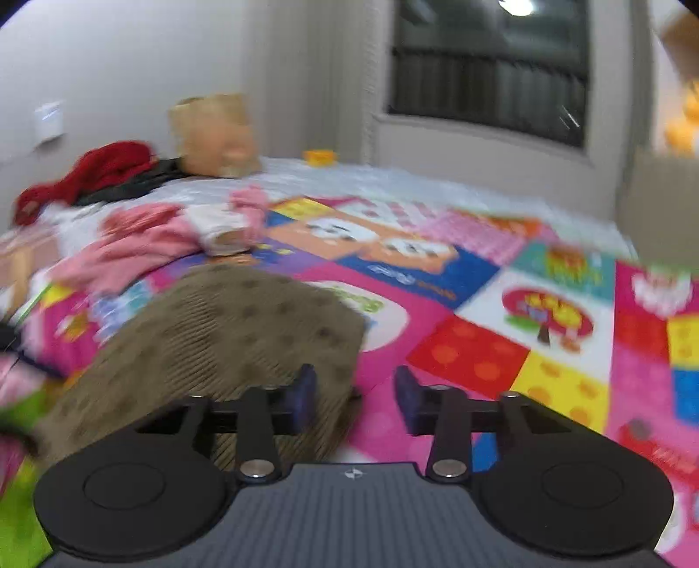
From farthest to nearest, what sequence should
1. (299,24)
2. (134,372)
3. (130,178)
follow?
(299,24) > (130,178) > (134,372)

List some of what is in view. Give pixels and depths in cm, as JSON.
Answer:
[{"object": "brown garment", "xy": [226, 341], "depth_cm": 17.8}, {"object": "paper bag", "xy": [213, 135], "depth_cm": 96.5}]

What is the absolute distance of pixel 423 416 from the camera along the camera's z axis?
0.291ft

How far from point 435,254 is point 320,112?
82.34 inches

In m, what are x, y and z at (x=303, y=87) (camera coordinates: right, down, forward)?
(-0.357, -1.499, 1.993)

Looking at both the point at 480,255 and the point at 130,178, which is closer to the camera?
the point at 480,255

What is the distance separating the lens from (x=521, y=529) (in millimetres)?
37

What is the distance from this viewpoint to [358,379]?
25.6 centimetres

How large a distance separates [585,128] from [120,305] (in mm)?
2257

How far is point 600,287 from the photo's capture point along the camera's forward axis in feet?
1.368

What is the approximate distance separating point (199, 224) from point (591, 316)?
0.573m

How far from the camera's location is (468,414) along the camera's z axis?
8.1 centimetres

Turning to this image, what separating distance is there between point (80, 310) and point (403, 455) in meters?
0.399

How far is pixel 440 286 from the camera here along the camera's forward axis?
1.323 feet

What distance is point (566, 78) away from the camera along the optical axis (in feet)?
4.510

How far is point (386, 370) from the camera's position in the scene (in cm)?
26.6

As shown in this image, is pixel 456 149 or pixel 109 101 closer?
pixel 109 101

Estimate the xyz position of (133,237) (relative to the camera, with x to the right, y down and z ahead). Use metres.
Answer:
(-0.329, -0.087, 0.401)
